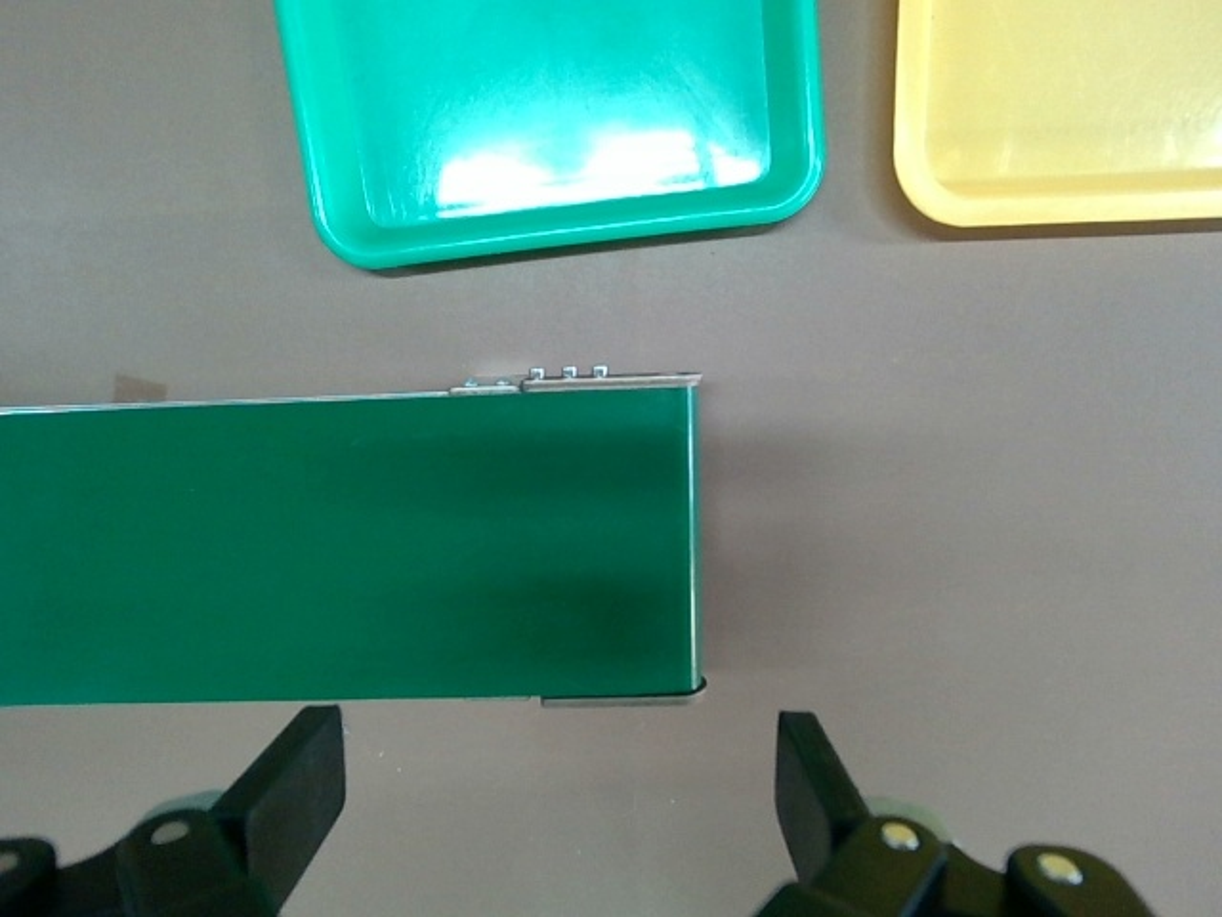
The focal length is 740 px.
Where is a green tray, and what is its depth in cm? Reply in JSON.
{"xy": [552, 125], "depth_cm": 37.5}
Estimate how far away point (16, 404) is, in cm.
41.2
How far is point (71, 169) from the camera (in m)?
0.386
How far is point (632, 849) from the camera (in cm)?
45.8
